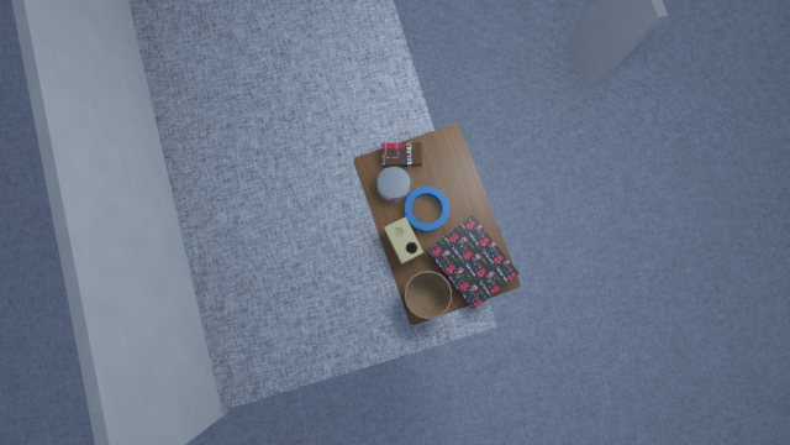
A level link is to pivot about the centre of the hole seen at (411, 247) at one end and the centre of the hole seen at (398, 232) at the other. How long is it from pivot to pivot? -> 48 mm.
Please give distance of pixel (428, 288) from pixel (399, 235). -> 149 mm.
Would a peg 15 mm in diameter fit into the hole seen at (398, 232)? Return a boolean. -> True
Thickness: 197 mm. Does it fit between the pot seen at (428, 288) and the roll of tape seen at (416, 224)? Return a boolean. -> False
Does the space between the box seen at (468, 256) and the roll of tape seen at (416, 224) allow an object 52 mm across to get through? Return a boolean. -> False
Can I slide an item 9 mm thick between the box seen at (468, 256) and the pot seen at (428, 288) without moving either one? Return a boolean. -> True
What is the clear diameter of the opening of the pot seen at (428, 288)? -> 101 mm.
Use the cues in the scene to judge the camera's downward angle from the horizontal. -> 82 degrees.
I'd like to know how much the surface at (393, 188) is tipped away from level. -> 0 degrees.
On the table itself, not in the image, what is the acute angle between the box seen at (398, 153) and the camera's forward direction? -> 88 degrees.
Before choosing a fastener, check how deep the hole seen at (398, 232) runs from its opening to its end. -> 8 mm.
